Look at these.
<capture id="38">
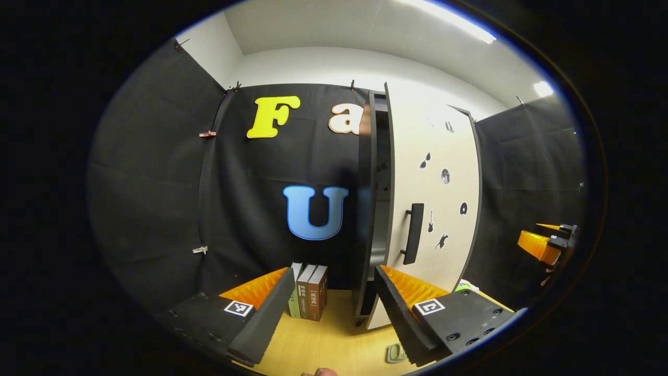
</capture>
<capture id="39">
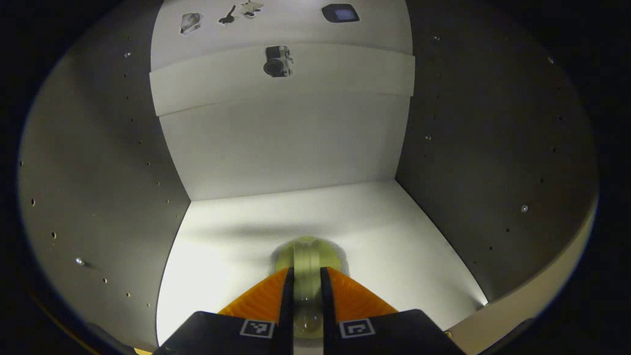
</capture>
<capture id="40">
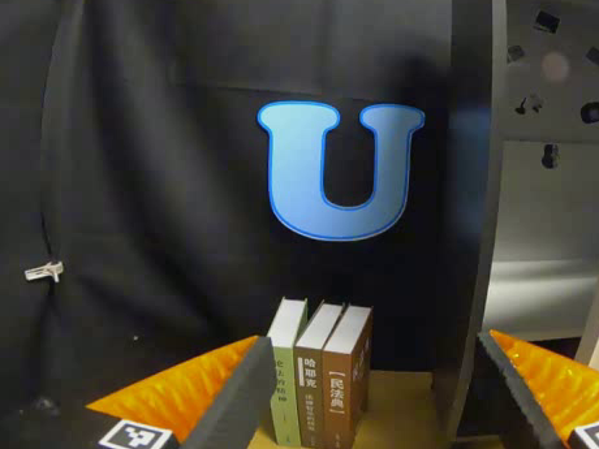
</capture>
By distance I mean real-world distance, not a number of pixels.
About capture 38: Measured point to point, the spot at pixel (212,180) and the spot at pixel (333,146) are twenty-seven inches apart.
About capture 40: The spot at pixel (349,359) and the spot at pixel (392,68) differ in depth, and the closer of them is the spot at pixel (349,359).
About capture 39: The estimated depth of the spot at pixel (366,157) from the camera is twelve inches.
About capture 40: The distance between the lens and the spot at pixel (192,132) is thirty-two inches.
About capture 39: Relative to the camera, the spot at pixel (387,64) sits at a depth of eight inches.
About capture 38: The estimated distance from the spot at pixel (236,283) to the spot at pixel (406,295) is forty-one inches.
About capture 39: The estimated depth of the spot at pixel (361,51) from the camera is eight inches.
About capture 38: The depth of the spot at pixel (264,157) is thirty-two inches.
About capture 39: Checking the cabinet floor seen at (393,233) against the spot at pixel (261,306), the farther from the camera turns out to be the cabinet floor seen at (393,233).
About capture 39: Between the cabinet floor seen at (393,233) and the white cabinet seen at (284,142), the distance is eight inches.
